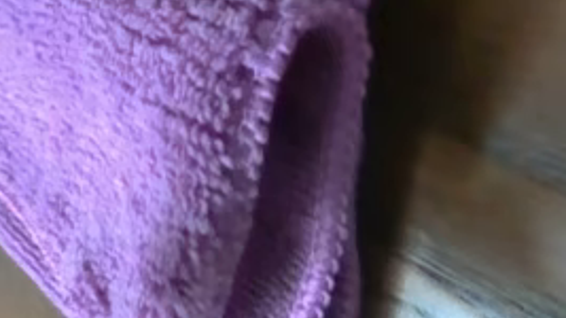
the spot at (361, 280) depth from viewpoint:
11.3 cm
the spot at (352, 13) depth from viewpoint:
8.8 cm
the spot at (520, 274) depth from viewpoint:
9.5 cm
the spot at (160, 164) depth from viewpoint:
9.9 cm
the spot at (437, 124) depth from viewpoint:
10.2 cm
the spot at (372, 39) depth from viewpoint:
11.0 cm
